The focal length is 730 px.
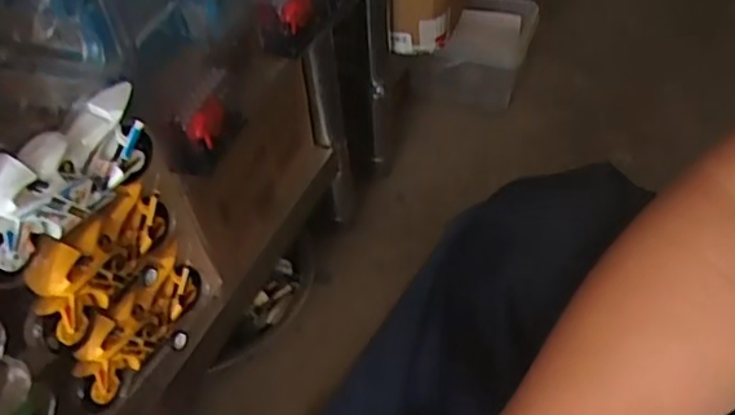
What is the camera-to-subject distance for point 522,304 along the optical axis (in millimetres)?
382

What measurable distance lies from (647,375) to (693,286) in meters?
0.04

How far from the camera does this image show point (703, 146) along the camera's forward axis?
1.26 m

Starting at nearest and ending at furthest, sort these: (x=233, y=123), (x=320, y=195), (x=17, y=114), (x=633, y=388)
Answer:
(x=633, y=388) < (x=17, y=114) < (x=233, y=123) < (x=320, y=195)

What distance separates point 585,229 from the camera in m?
0.36

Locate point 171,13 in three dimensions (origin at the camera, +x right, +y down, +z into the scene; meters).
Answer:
(-0.130, -0.129, 0.485)

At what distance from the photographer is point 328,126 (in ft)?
3.00

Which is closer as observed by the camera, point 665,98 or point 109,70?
point 109,70

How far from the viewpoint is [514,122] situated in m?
1.23

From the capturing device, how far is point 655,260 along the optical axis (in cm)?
29.4

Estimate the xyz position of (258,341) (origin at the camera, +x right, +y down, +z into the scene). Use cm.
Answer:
(-13.3, 16.5, 89.9)

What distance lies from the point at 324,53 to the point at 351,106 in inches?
5.38

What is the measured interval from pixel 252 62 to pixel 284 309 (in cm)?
38.3

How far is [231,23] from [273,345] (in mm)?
457

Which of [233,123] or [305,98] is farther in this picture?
[305,98]

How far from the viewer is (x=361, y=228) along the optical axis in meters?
1.02

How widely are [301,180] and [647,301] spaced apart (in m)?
0.63

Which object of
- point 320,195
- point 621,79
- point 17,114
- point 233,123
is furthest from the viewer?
point 621,79

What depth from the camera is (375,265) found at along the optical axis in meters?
1.01

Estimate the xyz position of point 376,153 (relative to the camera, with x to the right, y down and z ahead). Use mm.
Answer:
(13, -80, 1081)

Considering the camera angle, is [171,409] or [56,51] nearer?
[56,51]

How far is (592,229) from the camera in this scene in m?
0.36

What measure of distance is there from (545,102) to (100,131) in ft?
3.12
